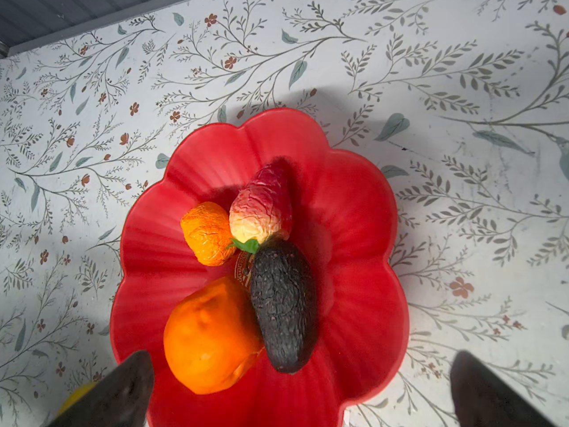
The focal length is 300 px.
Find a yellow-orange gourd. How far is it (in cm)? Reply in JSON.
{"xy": [212, 334], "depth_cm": 20.7}
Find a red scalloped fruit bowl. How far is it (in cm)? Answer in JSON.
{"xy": [272, 423], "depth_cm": 21.4}
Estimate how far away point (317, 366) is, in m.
0.224
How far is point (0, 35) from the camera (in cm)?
57.2
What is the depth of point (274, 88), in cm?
32.1
